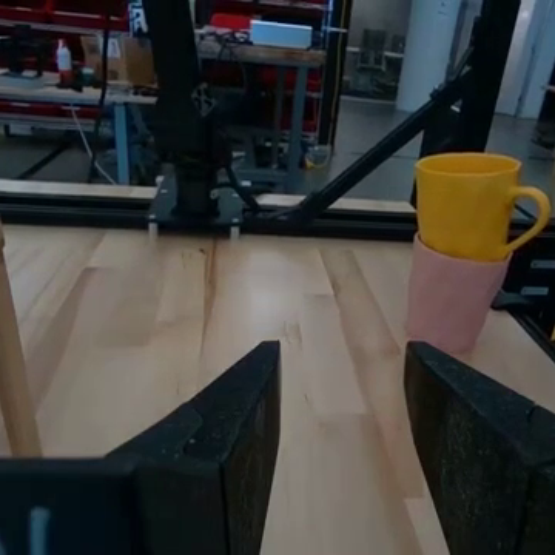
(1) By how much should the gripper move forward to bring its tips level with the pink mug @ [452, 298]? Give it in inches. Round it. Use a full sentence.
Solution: Projected onto the approach axis, the distance from the fingertips to the pink mug @ [452, 298] comes to 13 inches.
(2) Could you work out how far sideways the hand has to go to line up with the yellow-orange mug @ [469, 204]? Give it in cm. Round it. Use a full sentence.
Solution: To line the gripper up with the yellow-orange mug @ [469, 204], it needs to move 13 centimeters right.
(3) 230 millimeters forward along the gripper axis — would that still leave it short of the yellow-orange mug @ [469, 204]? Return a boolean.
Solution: True
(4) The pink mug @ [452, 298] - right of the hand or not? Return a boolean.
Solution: True
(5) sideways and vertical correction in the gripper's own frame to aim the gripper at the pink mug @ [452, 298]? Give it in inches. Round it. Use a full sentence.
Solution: Aligning the claw with the pink mug @ [452, 298] in the gripper's own frame takes 5 inches right and 4 inches down.
